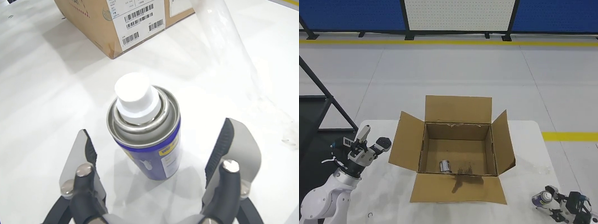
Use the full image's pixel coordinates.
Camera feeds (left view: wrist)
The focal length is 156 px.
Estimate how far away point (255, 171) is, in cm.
7.6
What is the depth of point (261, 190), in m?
0.147
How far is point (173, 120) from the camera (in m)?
0.097
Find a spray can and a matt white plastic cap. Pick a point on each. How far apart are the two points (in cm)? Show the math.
Spray can: at (147, 135), depth ≈ 9.3 cm
Matt white plastic cap: at (135, 93), depth ≈ 7.8 cm
Difference across the image ≈ 2.3 cm
Depth difference = 9.3 - 7.8 = 1.5 cm
Distance = sqrt(difference across the image^2 + depth difference^2) = sqrt(2.3^2 + 1.5^2) = 2.7 cm
